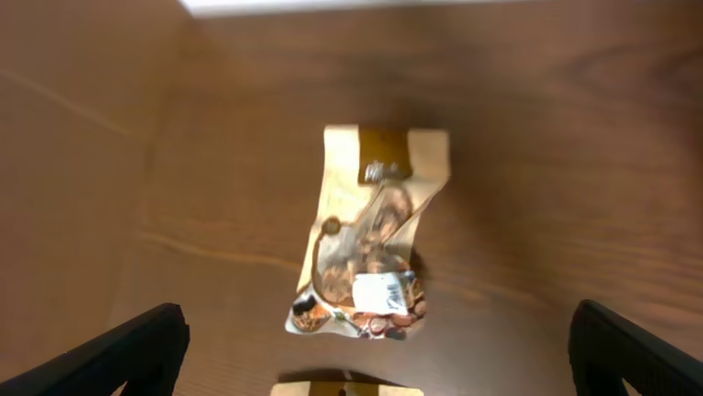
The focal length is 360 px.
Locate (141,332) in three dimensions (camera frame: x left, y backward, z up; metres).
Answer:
(0.047, -0.079, -0.030)

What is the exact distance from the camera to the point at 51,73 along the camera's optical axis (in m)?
0.40

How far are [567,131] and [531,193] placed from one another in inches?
3.08

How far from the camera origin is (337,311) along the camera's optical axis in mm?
356

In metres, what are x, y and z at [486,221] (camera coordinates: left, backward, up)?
(-0.138, -0.373, -0.024)

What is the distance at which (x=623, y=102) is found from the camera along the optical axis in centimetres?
36.9

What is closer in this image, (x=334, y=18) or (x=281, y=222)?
(x=281, y=222)

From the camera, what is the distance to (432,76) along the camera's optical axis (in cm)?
42.9

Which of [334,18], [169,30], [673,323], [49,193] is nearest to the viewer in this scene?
[673,323]

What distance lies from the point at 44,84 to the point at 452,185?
0.46 metres

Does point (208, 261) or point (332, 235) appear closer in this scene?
point (332, 235)

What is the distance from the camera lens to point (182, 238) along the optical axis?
0.46 meters

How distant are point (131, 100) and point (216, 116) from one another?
114 mm

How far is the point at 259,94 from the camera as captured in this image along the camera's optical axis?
48.4cm

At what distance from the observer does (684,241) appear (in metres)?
0.33

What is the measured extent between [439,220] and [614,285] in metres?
0.17

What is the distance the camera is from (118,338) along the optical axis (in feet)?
0.24

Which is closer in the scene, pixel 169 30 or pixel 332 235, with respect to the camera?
pixel 332 235

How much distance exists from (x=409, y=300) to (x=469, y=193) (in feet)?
0.45

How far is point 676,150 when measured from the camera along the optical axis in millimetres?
346

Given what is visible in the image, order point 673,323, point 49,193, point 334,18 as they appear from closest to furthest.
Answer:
point 673,323
point 49,193
point 334,18

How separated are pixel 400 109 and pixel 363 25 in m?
0.14

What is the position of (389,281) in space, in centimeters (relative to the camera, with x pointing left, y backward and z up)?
(-3.3, -33.1, -7.6)
